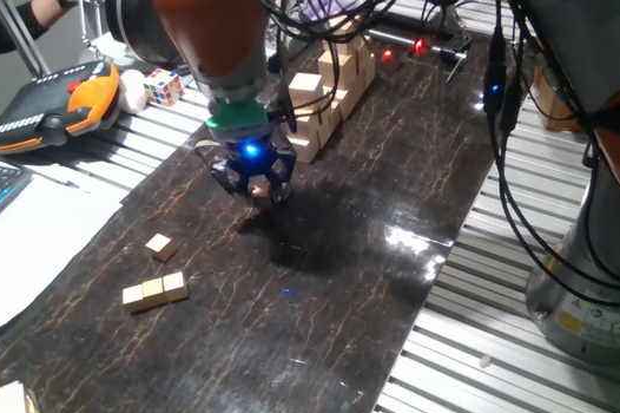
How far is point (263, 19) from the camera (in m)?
0.676
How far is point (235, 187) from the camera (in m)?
0.906
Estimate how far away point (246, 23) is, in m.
0.652
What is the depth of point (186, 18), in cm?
62.2
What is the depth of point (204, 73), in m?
0.694
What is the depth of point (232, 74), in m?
0.697
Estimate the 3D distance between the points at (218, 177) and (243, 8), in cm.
31.2
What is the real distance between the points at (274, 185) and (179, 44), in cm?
30.8
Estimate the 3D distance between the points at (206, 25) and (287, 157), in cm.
29.5
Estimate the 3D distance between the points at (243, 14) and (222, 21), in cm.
2.9
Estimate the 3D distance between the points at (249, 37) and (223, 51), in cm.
3.7
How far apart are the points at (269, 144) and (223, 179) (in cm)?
10.5
